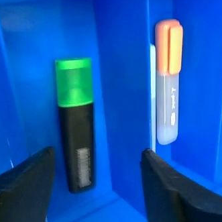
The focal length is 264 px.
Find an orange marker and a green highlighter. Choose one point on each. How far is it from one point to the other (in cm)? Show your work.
Orange marker: at (168, 82), depth ≈ 23.8 cm
Green highlighter: at (75, 123), depth ≈ 19.3 cm
Difference across the image ≈ 8.7 cm
Depth difference = 23.8 - 19.3 = 4.5 cm
Straight-line distance = √(difference across the image² + depth difference²) = √(8.7² + 4.5²) = 9.8 cm
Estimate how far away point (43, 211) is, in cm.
12.7
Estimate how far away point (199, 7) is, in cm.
20.8
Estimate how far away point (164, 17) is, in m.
0.23
